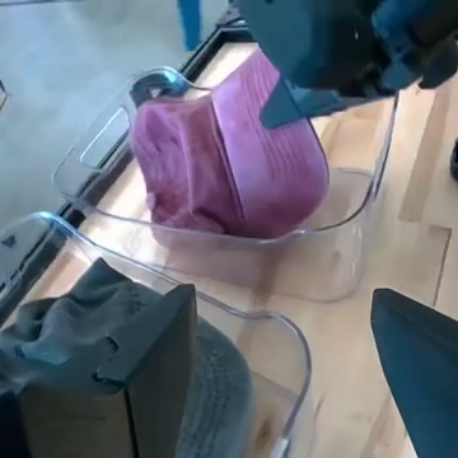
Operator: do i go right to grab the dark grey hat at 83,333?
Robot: Nope.
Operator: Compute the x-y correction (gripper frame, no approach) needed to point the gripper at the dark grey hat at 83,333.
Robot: Left: 11.6 cm / down: 9.2 cm.
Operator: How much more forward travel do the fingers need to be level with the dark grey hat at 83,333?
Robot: 12.3 cm.
